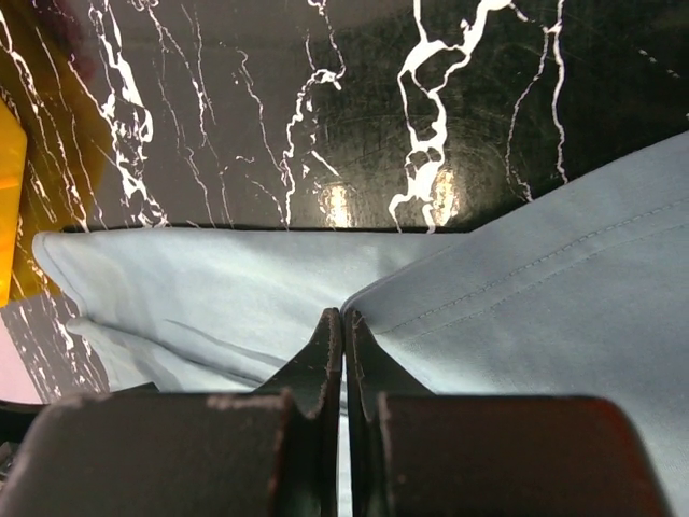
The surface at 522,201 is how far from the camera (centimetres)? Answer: 15.0
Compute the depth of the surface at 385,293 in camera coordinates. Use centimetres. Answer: 18.2
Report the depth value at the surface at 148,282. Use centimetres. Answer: 31.6
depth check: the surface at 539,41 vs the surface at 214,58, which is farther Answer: surface at 214,58
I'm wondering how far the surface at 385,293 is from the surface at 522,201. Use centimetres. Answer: 6.6
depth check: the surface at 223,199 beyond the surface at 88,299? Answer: nope
